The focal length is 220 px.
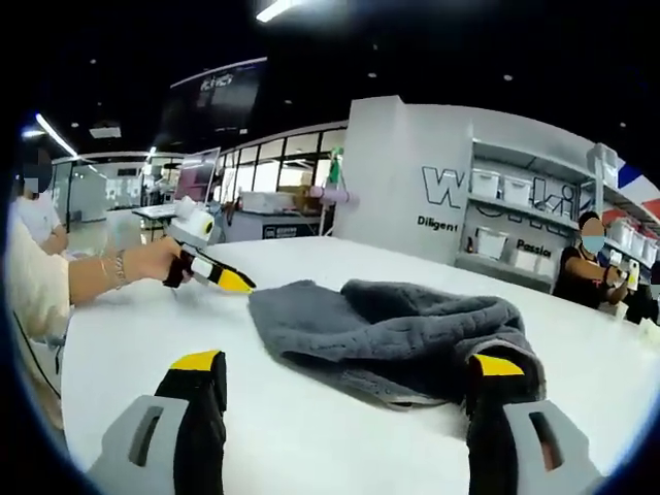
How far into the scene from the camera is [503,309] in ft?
0.641

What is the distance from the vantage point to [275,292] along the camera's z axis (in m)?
0.362

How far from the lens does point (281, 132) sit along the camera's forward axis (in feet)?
14.175

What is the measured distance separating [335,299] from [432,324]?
206 millimetres

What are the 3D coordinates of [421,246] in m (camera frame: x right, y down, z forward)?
(0.985, -0.141, 2.582)

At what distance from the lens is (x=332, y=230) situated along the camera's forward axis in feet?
10.148

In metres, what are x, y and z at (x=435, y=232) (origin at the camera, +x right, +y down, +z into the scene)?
(1.140, -0.313, 2.471)

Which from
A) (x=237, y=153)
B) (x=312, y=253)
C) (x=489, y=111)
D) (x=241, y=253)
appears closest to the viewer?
(x=241, y=253)

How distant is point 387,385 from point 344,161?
306.8 centimetres

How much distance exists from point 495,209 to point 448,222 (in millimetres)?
624

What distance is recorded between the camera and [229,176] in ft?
17.750

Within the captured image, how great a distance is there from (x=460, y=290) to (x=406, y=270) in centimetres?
20.9

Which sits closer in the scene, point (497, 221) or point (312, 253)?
point (312, 253)

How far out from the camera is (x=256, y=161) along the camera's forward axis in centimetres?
493.8

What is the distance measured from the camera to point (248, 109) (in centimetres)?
60.8

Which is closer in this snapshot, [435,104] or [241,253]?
[241,253]

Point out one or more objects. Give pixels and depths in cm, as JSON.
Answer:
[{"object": "towel", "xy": [397, 335], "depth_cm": 22.3}]

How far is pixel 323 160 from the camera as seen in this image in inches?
152.33
